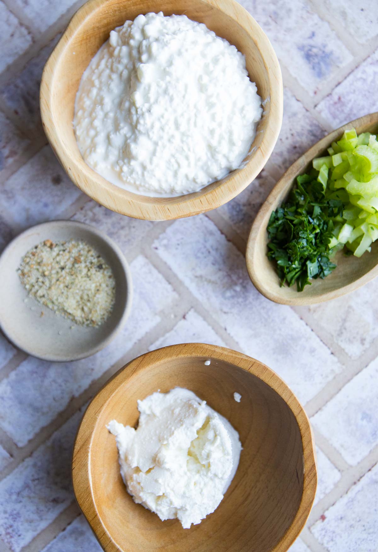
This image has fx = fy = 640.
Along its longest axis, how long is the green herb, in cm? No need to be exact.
8
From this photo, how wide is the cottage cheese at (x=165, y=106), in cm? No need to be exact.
10
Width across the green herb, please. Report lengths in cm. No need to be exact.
4
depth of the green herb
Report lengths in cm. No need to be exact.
41
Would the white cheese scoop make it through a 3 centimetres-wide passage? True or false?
false
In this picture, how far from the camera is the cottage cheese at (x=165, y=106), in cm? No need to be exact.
35
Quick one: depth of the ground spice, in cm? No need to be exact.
42
